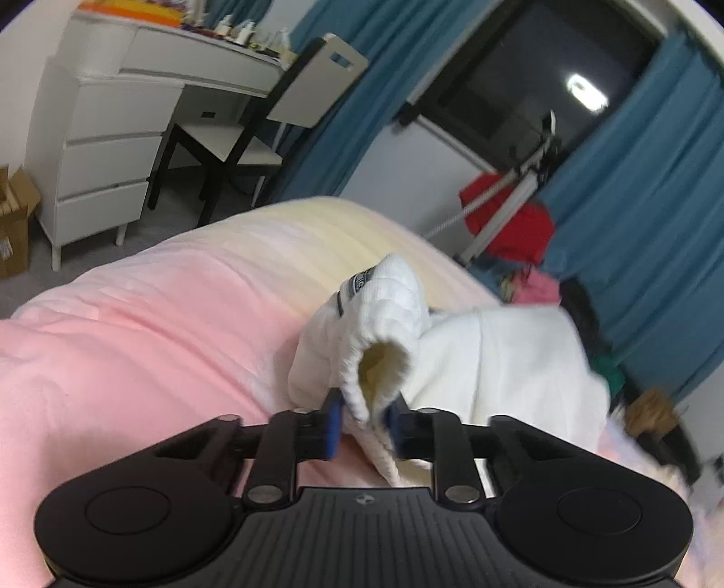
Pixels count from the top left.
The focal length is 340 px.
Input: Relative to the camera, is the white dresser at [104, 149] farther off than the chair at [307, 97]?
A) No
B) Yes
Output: A)
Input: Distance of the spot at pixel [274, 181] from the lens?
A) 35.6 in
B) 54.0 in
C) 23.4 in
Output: B)
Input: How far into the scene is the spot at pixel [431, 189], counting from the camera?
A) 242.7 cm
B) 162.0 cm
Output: B)
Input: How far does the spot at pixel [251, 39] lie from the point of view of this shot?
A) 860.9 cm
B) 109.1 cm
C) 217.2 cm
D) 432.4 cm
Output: B)
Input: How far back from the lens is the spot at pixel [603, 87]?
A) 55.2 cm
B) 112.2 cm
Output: B)
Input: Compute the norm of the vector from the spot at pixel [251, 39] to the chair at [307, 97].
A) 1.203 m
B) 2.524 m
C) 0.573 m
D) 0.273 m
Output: C)
